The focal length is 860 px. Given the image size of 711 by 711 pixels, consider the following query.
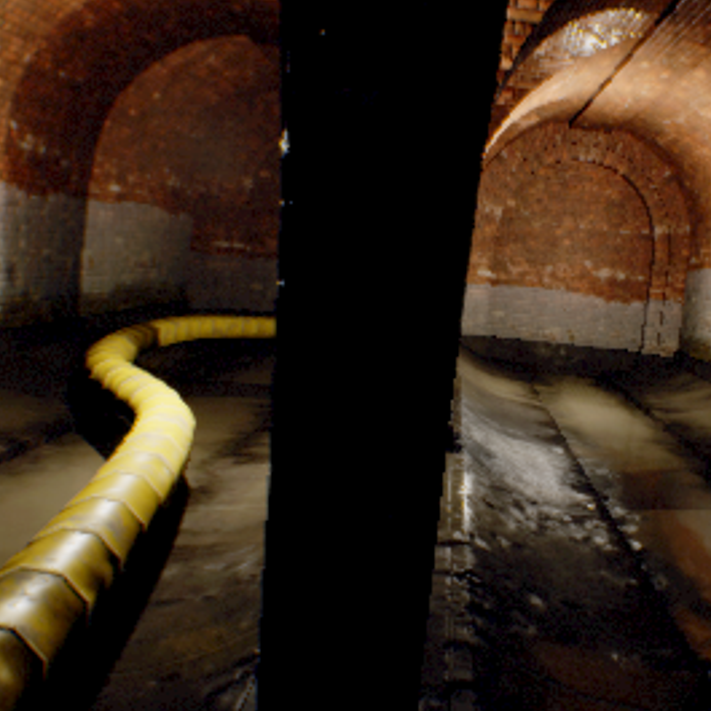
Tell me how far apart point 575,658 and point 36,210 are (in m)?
9.16

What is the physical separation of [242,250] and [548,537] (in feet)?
41.2

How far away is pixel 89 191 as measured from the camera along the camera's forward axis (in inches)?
498

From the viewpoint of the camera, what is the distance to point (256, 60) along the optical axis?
14279 millimetres

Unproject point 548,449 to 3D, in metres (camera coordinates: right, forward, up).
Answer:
(2.14, 9.07, -1.03)

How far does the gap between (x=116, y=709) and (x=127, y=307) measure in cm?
1137

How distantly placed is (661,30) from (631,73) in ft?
7.05

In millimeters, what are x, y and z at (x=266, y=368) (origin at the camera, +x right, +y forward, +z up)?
(-1245, 14243, -239)

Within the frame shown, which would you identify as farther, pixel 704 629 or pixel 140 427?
pixel 140 427

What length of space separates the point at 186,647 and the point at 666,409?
33.1ft

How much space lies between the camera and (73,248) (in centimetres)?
1238

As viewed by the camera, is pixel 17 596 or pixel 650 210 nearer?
pixel 17 596

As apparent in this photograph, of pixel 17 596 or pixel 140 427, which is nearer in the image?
pixel 17 596

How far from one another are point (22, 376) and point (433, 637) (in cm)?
760

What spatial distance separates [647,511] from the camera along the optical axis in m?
7.39

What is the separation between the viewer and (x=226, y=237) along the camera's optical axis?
17282mm

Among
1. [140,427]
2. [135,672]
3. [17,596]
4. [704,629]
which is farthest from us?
[140,427]

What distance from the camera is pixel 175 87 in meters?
13.8

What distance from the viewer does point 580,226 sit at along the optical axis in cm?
1666

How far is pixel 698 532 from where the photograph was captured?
269 inches

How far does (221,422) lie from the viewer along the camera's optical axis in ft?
32.8

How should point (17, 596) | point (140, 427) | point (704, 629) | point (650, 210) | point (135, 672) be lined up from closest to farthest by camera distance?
1. point (17, 596)
2. point (135, 672)
3. point (704, 629)
4. point (140, 427)
5. point (650, 210)

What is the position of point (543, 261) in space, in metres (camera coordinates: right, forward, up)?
(3.84, 16.83, 1.87)
